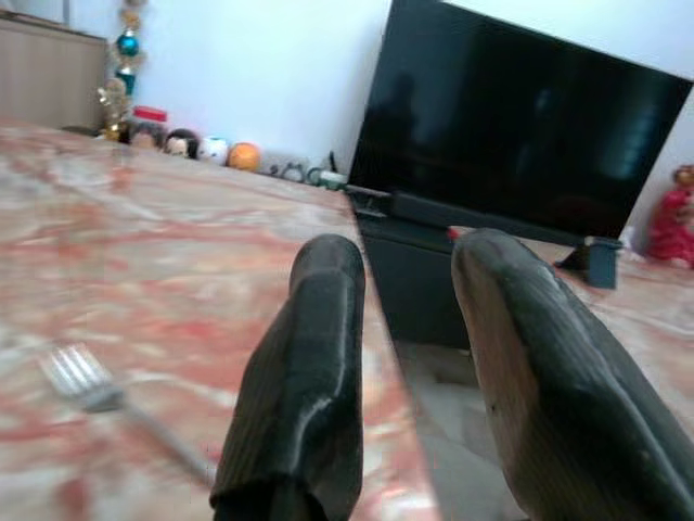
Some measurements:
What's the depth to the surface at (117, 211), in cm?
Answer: 53.5 centimetres.
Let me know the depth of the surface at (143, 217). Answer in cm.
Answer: 53.7 centimetres.
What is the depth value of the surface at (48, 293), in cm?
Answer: 34.1 centimetres.
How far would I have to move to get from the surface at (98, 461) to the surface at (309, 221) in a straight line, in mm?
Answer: 494 millimetres.
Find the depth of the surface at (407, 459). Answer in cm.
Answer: 27.0 centimetres.
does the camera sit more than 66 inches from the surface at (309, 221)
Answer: Nope.
